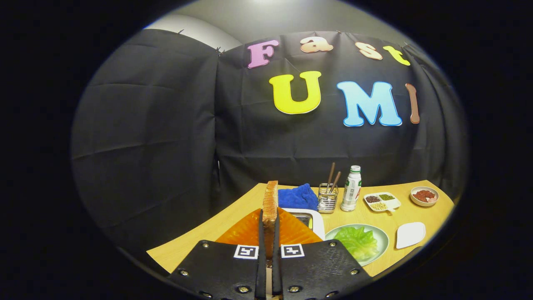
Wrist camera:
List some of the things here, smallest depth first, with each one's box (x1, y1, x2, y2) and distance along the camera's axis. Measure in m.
1. white divided dish: [281, 208, 325, 240], 0.189 m
2. white bottle: [340, 165, 361, 212], 0.410 m
3. wire utensil holder: [317, 183, 338, 213], 0.443 m
4. blue towel: [278, 183, 318, 211], 0.490 m
5. yellow letter U: [269, 71, 321, 114], 0.747 m

